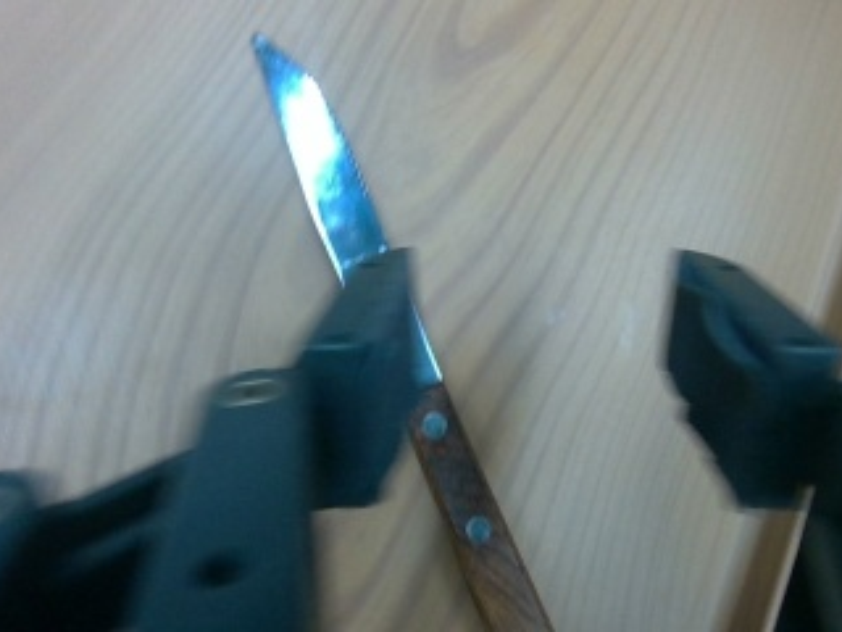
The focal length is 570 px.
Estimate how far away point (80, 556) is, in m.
0.06
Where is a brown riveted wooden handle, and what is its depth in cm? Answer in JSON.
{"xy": [501, 585], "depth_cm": 14.4}
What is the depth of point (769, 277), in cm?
18.1
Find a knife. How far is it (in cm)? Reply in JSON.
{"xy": [338, 201], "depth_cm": 15.6}
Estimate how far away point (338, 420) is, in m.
0.08
